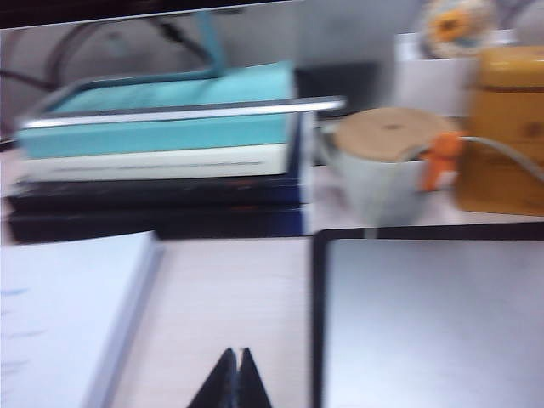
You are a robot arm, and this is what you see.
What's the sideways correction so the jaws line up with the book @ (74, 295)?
left by 14.3 centimeters
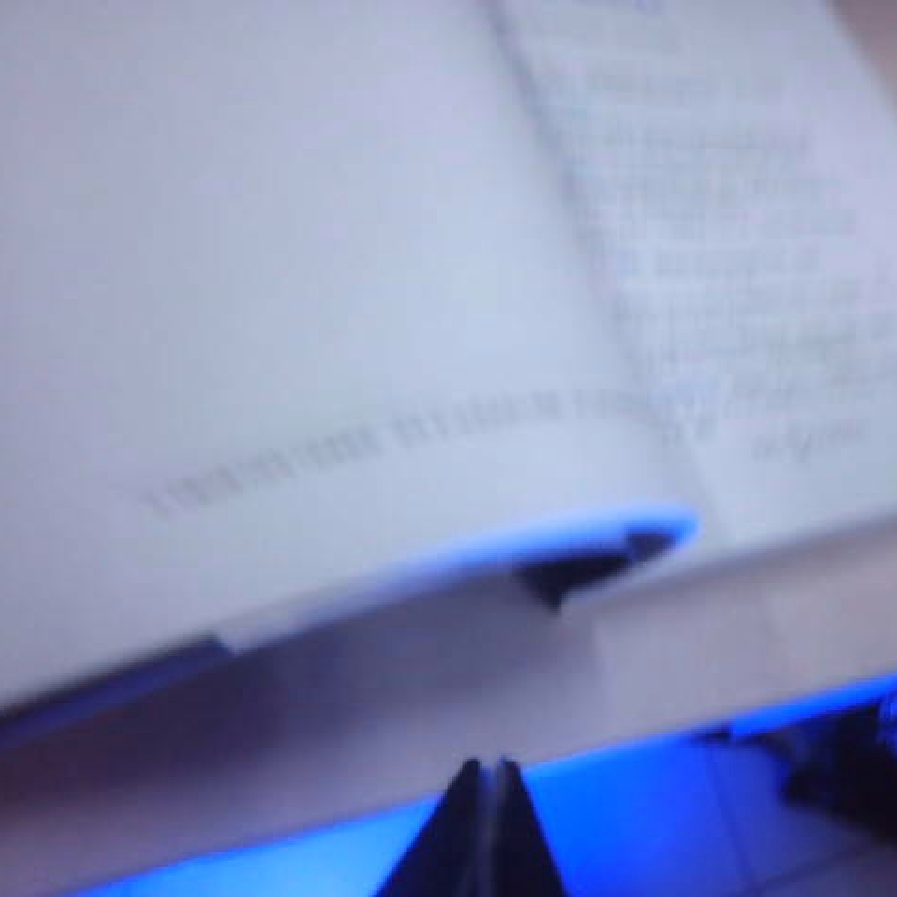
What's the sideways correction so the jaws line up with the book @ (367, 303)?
left by 2.6 centimeters
